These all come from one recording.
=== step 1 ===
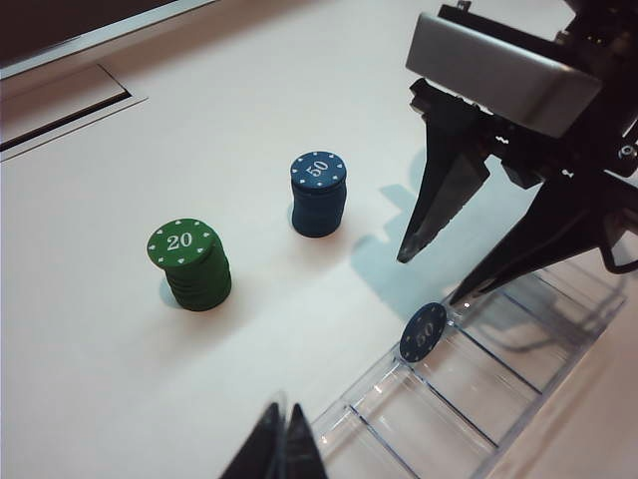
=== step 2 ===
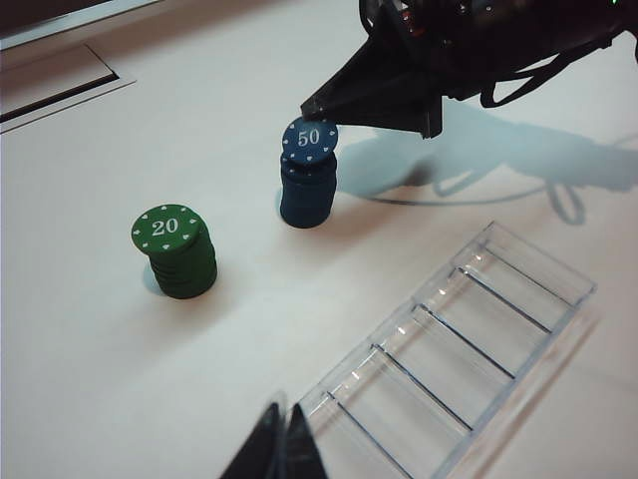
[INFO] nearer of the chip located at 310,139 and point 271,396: point 271,396
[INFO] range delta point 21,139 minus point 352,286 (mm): 98
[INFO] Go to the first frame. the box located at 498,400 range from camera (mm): 253
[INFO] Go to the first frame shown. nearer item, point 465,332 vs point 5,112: point 465,332
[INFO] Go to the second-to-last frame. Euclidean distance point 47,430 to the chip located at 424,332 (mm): 217
